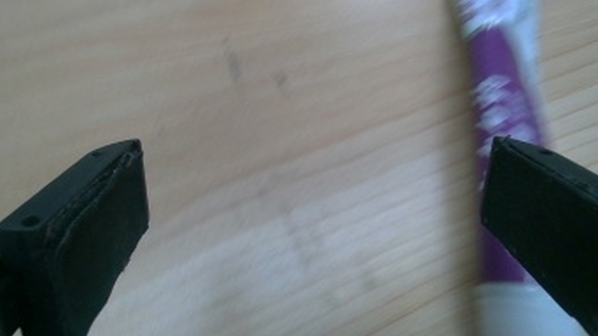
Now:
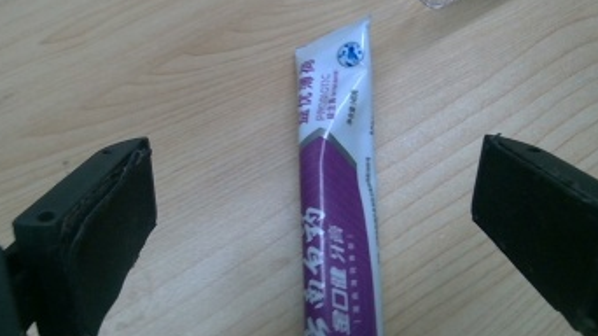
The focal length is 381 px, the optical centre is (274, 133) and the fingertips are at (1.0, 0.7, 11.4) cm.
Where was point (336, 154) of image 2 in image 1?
[507, 44]
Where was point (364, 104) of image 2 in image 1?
[533, 10]
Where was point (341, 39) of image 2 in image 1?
out of view
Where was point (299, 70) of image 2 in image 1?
out of view
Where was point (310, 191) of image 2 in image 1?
[482, 69]
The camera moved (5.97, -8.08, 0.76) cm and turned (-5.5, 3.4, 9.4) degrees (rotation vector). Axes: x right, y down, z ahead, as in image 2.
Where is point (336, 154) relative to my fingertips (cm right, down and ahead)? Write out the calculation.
Match in image 1: (507, 44)
Lens distortion: small
With the camera's turn undone = (507, 44) rotated by (5.5, -3.4, -9.4) degrees = (463, -27)
Shift in y = -27 - 154 = -181 px
Pixels from centre = -27 - 133 = -160 px
Depth = (focal length * move down - pixels from centre * move ahead) / shift = (381 * (-8.08) - (-160) * 0.76) / (-181) = (-3078.48 - (-121.6)) / (-181) = -2956.88 / (-181) = 16.3 cm
Right of the camera = (x - centre x) * depth / focal length = (336 - 274) * 16.3 / 381 = 2.7 cm
Down from the camera = (y - centre y) * depth / focal length = (154 - 133) * 16.3 / 381 = 0.9 cm
Offset = (right, down, depth) - fingertips = (2.7, 0.9, 16.3) - (1.0, 0.7, 11.4) = (1.7, 0.2, 4.9) cm
Between the fingers? no
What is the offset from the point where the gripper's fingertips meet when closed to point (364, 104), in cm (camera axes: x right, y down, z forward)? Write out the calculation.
Match in image 1: (533, 10)
Lens distortion: small
With the camera's turn undone = (533, 10) rotated by (5.5, -3.4, -9.4) degrees = (485, -66)
Shift in y = -66 - 104 = -170 px
Pixels from centre = -66 - 133 = -199 px
Depth = (focal length * move down - pixels from centre * move ahead) / shift = (381 * (-8.08) - (-199) * 0.76) / (-170) = (-3078.48 - (-151.24)) / (-170) = -2927.24 / (-170) = 17.2 cm
Right of the camera = (x - centre x) * depth / focal length = (364 - 274) * 17.2 / 381 = 4.1 cm
Down from the camera = (y - centre y) * depth / focal length = (104 - 133) * 17.2 / 381 = -1.3 cm
Offset = (right, down, depth) - fingertips = (4.1, -1.3, 17.2) - (1.0, 0.7, 11.4) = (3.1, -2.0, 5.8) cm
Between the fingers? no
